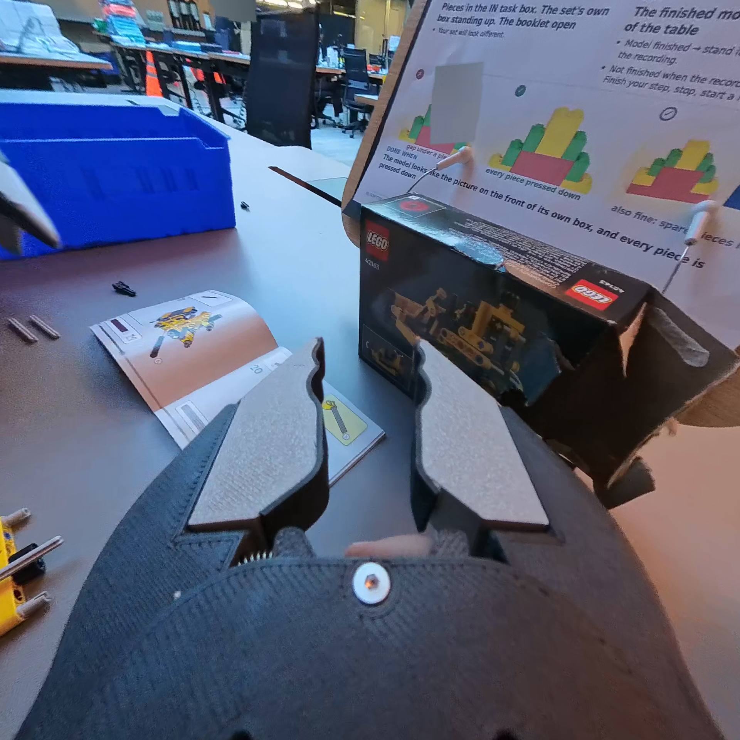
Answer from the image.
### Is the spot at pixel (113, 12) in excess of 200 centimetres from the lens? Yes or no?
yes

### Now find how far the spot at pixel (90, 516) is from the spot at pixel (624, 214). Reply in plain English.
Roughly 33.9 centimetres in a straight line.

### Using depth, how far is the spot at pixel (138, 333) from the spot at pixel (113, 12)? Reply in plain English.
That's roughly 653.4 centimetres.

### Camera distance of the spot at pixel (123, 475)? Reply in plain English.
It's about 17.8 centimetres away.

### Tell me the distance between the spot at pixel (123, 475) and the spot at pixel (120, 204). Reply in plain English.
Somewhere around 31.9 centimetres.

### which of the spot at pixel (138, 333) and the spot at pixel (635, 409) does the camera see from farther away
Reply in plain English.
That's the spot at pixel (138, 333).

